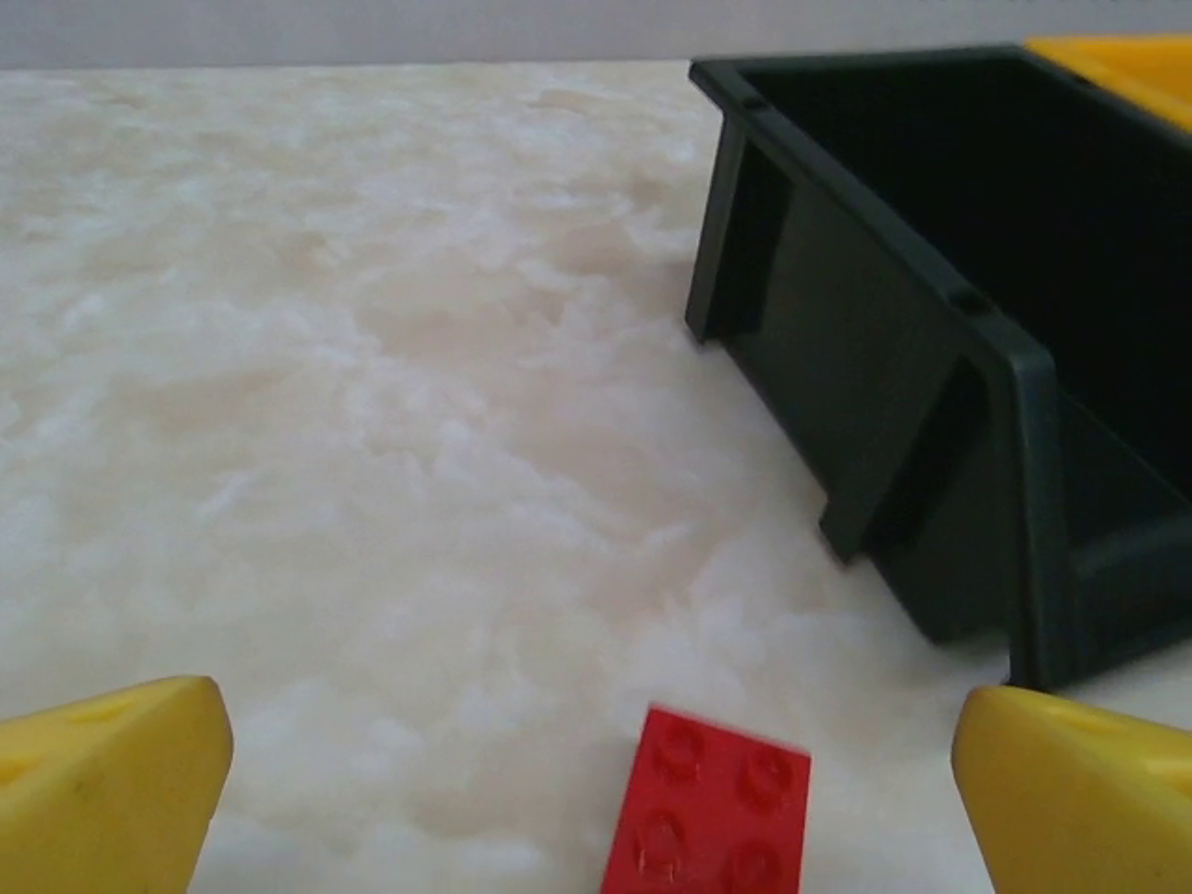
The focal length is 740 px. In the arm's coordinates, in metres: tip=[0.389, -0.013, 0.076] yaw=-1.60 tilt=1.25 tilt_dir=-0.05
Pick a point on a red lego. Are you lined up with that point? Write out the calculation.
Red lego: at (717, 818)
Spot straight below the gripper: (564, 870)
Error right in the picture: about 0.026 m
Error up in the picture: about 0.004 m
Picture right, in the arm's axes = (cos(yaw), sin(yaw)) = (cos(-1.60), sin(-1.60)) = (-0.029, -1.000)
Picture up, in the arm's axes = (-sin(yaw), cos(yaw)) = (1.000, -0.029)
Move = error right * picture right + error up * picture up = 0.026 * (-0.029, -1.000) + 0.004 * (1.000, -0.029) = (0.003, -0.026) m
Target = tip + move = (0.389, -0.013) + (0.003, -0.026) = (0.392, -0.039) m
Length of the move = sqrt(0.003^2 + (-0.026)^2) = 0.026 m
Lined up (within 0.02 m)? 0.026 >= 0.02, so no
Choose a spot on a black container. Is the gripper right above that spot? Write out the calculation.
Black container: at (894, 373)
Spot straight below the gripper: (564, 870)
Error right in the picture: about 0.066 m
Error up in the picture: about 0.082 m
Picture right, in the arm's axes = (cos(yaw), sin(yaw)) = (cos(-1.60), sin(-1.60)) = (-0.029, -1.000)
Picture up, in the arm's axes = (-sin(yaw), cos(yaw)) = (1.000, -0.029)
Move = error right * picture right + error up * picture up = 0.066 * (-0.029, -1.000) + 0.082 * (1.000, -0.029) = (0.080, -0.068) m
Target = tip + move = (0.389, -0.013) + (0.080, -0.068) = (0.469, -0.081) m
Length of the move = sqrt(0.080^2 + (-0.068)^2) = 0.105 m
Lined up (within 0.02 m)? 0.105 >= 0.02, so no
